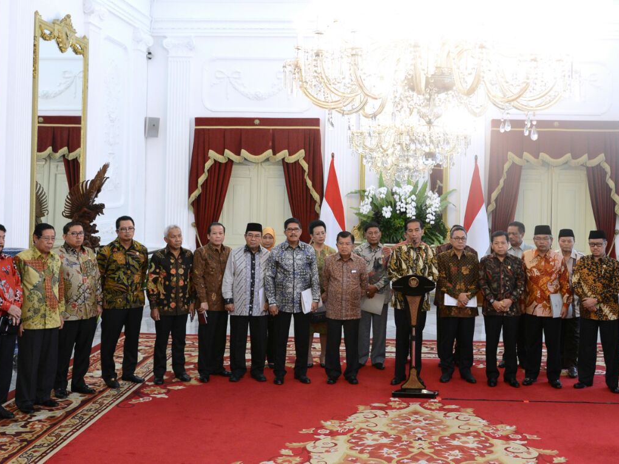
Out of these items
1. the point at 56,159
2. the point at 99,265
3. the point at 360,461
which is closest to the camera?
the point at 360,461

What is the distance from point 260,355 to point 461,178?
5.39 meters

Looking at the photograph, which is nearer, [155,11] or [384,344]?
[384,344]

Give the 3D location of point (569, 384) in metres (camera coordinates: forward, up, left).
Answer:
(5.77, -1.26, -2.14)

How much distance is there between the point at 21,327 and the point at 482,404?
328 centimetres

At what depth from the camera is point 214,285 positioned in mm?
5898

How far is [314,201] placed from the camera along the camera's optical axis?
10472 mm

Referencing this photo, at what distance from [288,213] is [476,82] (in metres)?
5.69

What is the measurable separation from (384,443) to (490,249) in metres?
5.90

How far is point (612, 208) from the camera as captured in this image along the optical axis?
10.2 metres

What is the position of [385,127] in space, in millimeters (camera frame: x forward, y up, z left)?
(7373, 1096, -795)

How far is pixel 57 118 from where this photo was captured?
25.4 feet

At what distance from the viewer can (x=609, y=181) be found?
10.1m

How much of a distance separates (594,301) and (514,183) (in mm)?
4961

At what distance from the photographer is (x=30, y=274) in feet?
15.9

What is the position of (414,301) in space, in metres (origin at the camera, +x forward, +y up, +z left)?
(5.49, -0.54, -0.82)

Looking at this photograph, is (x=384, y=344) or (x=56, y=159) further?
(x=56, y=159)

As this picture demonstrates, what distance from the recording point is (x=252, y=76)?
1063 centimetres

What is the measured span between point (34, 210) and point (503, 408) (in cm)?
490

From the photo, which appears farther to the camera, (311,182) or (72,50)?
(311,182)

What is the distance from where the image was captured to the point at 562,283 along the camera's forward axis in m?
5.75

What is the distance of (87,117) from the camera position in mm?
8634

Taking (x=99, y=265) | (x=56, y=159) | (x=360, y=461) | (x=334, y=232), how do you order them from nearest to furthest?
(x=360, y=461)
(x=99, y=265)
(x=56, y=159)
(x=334, y=232)
